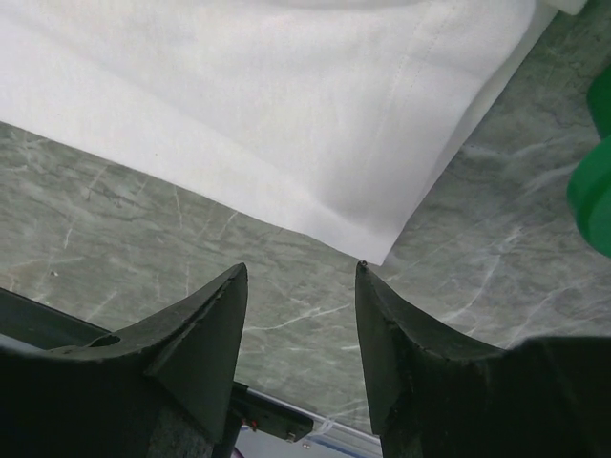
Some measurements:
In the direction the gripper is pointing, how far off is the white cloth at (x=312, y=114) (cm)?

5

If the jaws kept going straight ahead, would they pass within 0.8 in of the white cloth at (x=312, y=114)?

no

